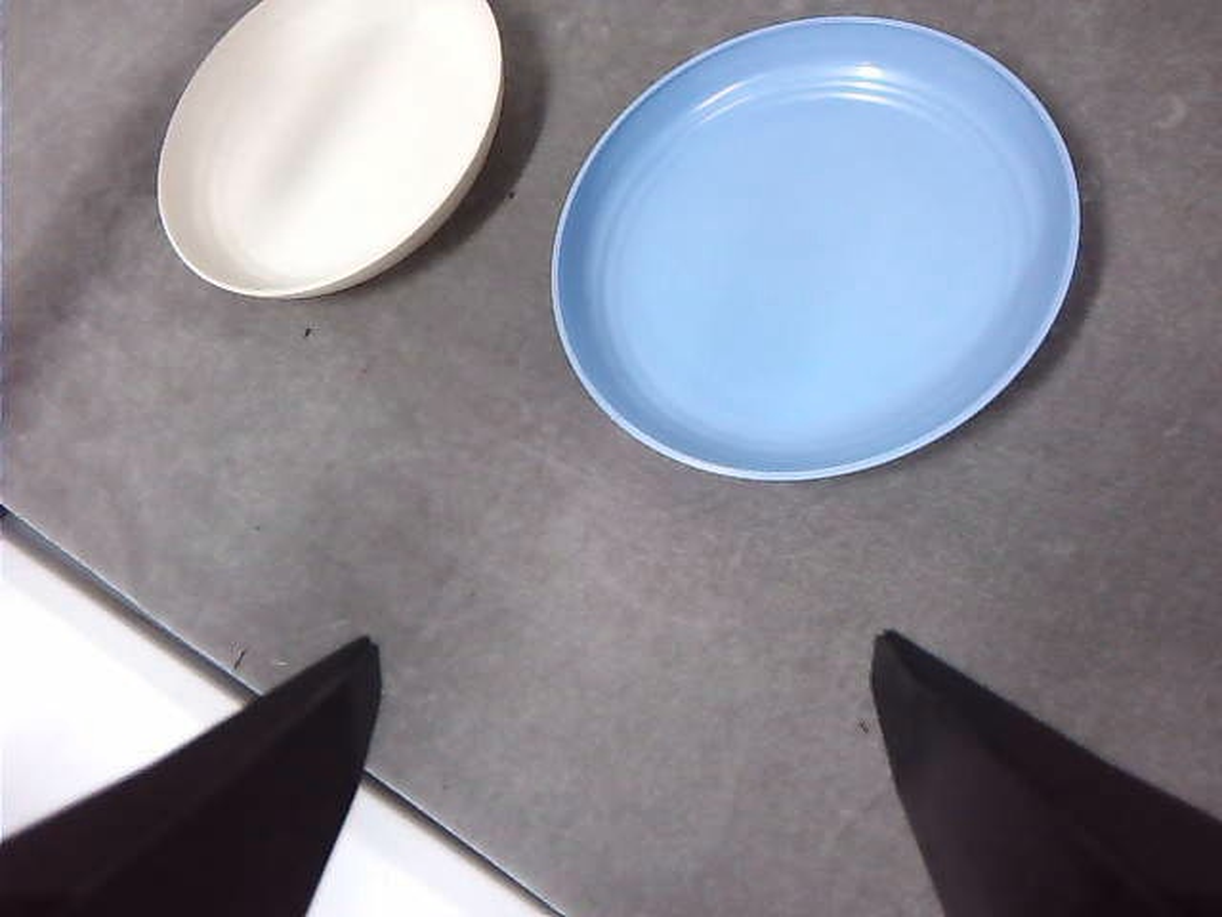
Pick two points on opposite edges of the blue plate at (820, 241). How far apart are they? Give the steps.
Real span ~ 19.9 cm
Edge pixels: (554, 249), (1079, 249)
Span in pixels = 1079 - 554 = 525 px
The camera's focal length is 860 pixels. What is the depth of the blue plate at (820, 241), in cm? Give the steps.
Distance from the camera = focal length * real span / span in pixels = 860 * 19.9 / 525 = 32.6 cm
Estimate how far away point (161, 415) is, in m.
0.442
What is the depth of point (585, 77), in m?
0.423
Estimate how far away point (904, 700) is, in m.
0.109
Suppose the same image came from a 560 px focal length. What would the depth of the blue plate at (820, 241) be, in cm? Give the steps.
Distance from the camera = focal length * real span / span in pixels = 560 * 19.9 / 525 = 21.2 cm
